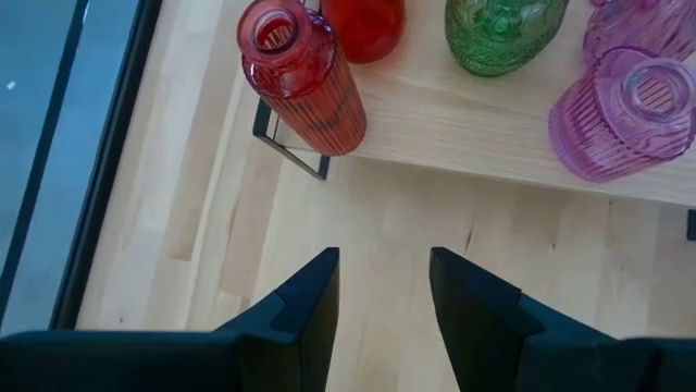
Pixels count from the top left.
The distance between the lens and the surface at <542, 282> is 0.38 metres.
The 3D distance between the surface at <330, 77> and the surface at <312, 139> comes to 0.07 metres.
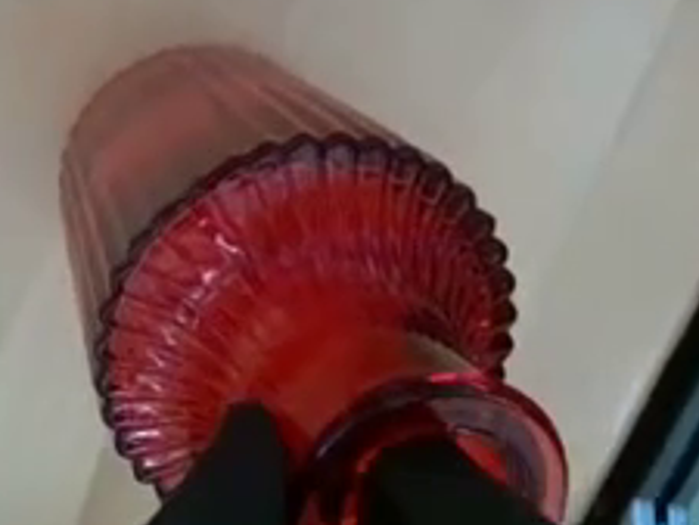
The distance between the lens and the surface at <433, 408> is 0.10 metres.
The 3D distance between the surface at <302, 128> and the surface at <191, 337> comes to 0.03 metres.
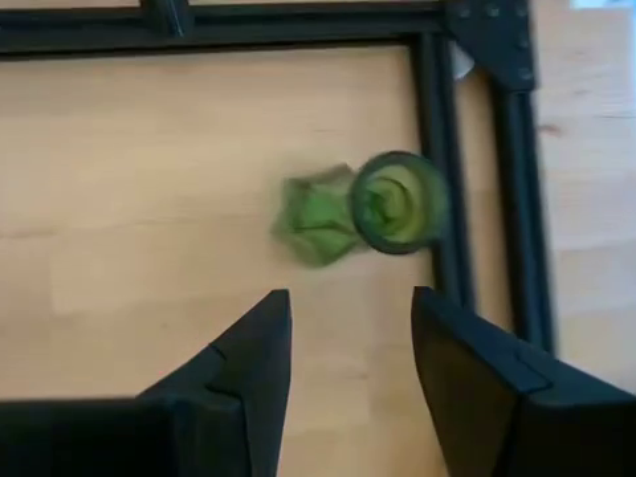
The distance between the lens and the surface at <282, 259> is 0.29 metres.
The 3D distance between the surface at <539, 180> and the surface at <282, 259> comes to 0.19 metres.
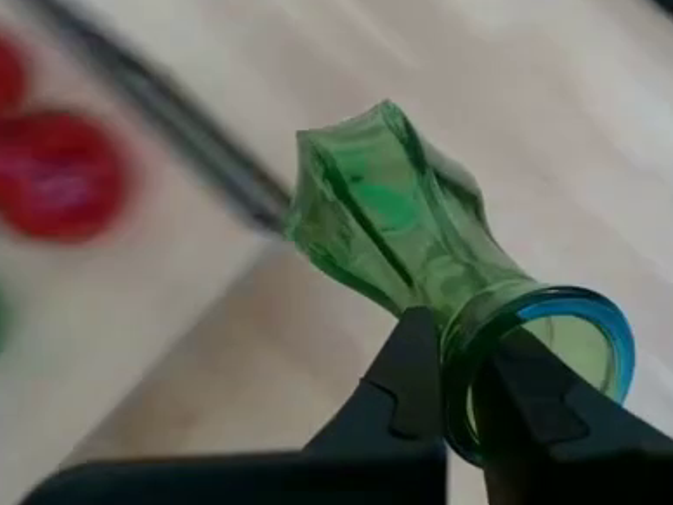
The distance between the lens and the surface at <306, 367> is 0.44 metres.
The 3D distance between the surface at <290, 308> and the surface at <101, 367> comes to 0.16 metres.
